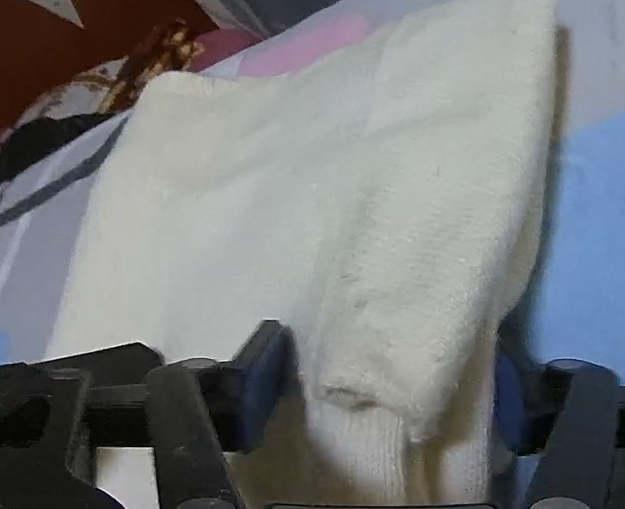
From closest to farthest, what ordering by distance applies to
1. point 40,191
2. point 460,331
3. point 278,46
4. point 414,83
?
point 460,331 → point 414,83 → point 278,46 → point 40,191

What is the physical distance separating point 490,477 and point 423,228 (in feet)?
0.185

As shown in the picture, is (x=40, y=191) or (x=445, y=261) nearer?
(x=445, y=261)

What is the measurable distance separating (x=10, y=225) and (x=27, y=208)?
0.030 meters

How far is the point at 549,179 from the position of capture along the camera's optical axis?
6.36 inches

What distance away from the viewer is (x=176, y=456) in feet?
0.236

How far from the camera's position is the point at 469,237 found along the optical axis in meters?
0.127

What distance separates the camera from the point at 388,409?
112mm

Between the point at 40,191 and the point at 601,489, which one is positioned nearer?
the point at 601,489

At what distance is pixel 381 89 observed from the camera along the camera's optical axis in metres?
0.177

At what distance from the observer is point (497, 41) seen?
16.1cm

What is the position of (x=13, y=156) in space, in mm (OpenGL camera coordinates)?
(-648, 193, -1168)

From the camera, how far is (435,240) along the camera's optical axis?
0.129m

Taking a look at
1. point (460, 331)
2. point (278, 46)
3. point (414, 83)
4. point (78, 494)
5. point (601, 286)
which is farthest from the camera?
point (278, 46)

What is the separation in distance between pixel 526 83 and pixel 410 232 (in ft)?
0.189

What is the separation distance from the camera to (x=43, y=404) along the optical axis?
3.15 inches

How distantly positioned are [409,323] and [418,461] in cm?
2.8

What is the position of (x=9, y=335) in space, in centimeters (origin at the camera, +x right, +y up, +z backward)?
(-20.5, -5.8, -36.8)

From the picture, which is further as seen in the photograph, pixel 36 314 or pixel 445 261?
pixel 36 314

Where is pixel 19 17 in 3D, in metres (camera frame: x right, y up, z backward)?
(-0.846, 0.635, -1.460)

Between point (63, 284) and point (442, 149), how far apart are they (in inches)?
10.98

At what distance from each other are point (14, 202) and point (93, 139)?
0.420ft

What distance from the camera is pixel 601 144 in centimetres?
16.0
